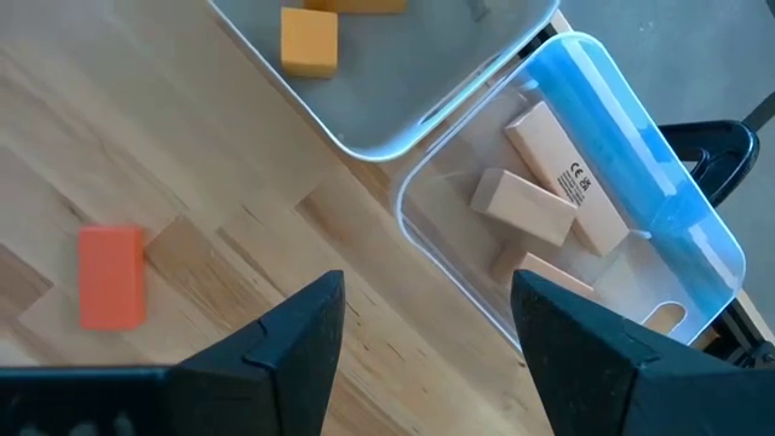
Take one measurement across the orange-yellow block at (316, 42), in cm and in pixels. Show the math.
Physical span ≈ 3.0 cm
Edges: (281, 42), (337, 42)
Span in pixels = 337 - 281 = 56 px
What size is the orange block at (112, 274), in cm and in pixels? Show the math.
Physical span ≈ 6.1 cm
Edges: (112, 227), (112, 330)
Span in pixels = 330 - 227 = 103 px
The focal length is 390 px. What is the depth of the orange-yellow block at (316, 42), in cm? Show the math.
Distance from the camera = focal length * physical span / span in pixels = 390 * 3.0 / 56 = 20.9 cm
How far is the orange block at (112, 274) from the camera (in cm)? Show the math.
Distance from the camera = focal length * physical span / span in pixels = 390 * 6.1 / 103 = 23.1 cm
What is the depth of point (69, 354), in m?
0.243
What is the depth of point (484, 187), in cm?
26.6
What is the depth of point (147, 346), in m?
0.252
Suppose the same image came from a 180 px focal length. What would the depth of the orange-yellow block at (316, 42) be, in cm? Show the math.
Distance from the camera = focal length * physical span / span in pixels = 180 * 3.0 / 56 = 9.6 cm
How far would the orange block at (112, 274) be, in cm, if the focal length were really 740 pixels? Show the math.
Distance from the camera = focal length * physical span / span in pixels = 740 * 6.1 / 103 = 43.8 cm
